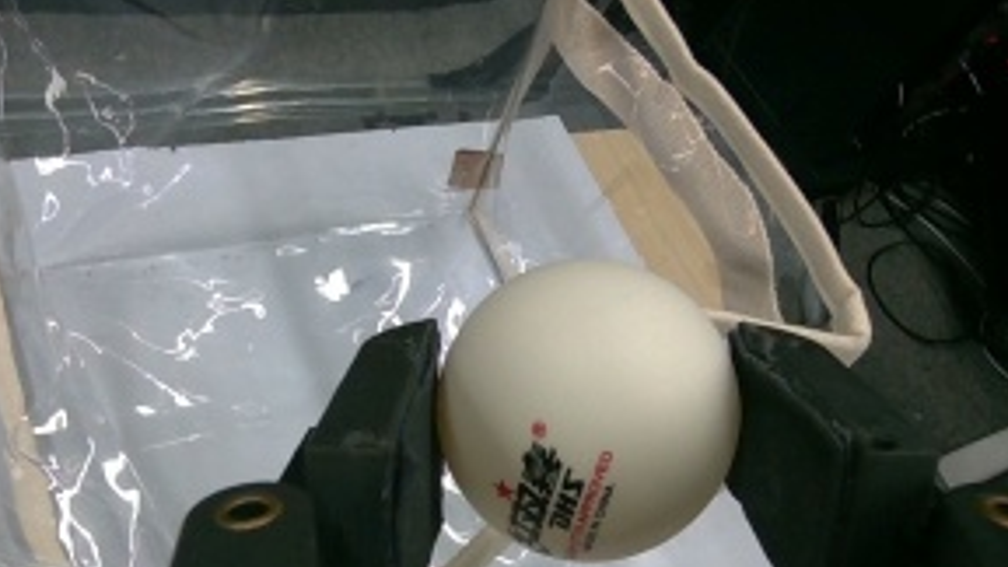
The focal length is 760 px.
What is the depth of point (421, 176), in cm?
44.4
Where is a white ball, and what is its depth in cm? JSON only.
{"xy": [589, 404], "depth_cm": 7.3}
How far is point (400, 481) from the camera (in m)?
0.072
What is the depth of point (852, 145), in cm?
160.6
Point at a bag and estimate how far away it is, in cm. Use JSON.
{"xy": [218, 141], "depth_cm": 40.2}
